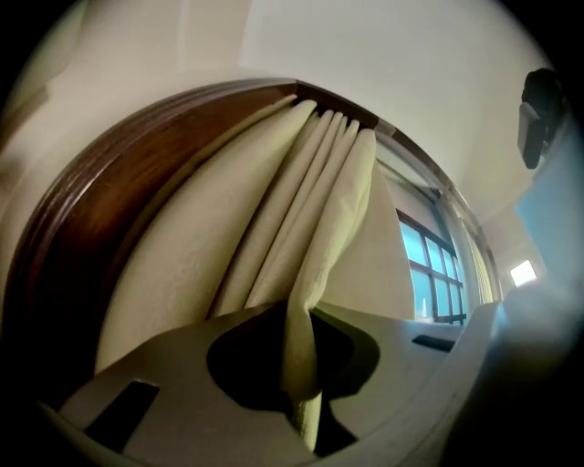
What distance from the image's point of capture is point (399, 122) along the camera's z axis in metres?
0.452

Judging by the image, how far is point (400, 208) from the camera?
2.306ft

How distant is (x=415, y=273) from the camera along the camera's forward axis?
0.505 metres

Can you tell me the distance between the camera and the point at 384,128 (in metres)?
0.451

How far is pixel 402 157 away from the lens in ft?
2.265

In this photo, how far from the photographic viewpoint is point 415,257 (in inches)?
21.88

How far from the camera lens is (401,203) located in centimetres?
73.6

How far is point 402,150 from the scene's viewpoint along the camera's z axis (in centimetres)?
65.6
